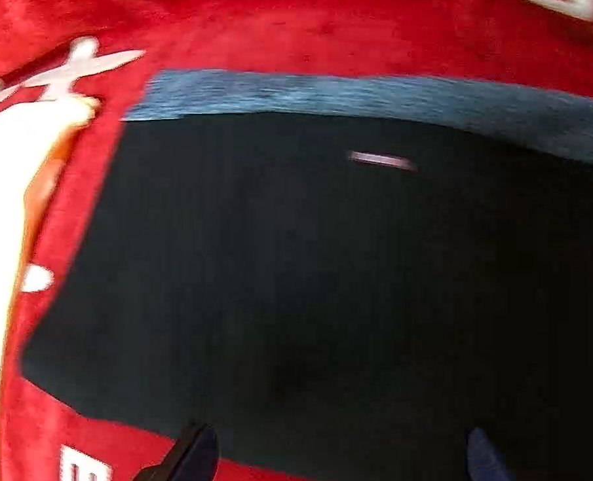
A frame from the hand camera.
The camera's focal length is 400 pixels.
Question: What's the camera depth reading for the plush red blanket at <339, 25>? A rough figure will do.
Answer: 10 inches

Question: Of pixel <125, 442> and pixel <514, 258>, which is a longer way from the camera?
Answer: Pixel <125, 442>

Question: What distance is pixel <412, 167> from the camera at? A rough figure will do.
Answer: 7 inches

